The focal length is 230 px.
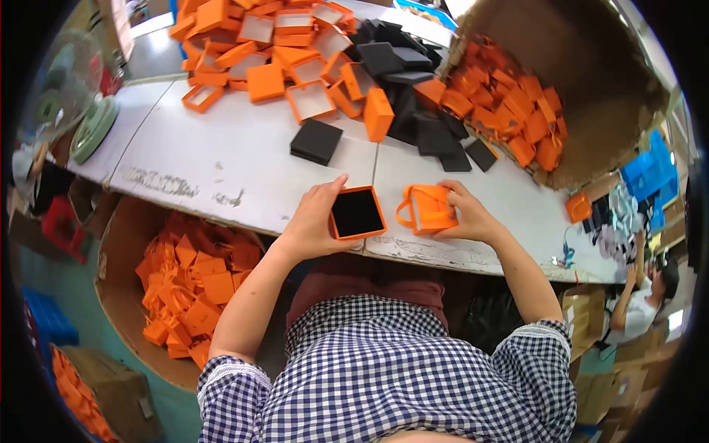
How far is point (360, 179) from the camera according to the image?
45.2cm

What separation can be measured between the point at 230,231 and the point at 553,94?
1.340 m

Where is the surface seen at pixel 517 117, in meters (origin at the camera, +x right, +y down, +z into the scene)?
(0.507, -0.307, 0.527)

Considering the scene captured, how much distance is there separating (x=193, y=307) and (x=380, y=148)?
0.647 metres

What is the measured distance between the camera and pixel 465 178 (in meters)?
0.515

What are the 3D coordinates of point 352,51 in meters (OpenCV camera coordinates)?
(-0.008, -0.429, 0.481)

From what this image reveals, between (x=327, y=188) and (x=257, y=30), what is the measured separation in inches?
19.84

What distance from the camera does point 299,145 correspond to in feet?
1.354

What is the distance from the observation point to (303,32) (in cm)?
42.0

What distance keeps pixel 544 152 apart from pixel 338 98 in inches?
26.15

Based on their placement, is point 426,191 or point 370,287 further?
point 370,287

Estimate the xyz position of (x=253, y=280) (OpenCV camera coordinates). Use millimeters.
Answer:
(-154, 97, 308)

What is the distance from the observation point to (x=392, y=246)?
41.2 cm

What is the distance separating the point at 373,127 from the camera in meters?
0.448

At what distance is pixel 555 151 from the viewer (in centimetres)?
50.1

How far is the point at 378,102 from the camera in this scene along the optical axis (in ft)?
1.386

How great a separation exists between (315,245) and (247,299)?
5.34 inches

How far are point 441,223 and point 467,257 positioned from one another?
0.110 m

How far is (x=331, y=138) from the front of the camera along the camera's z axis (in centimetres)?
43.4
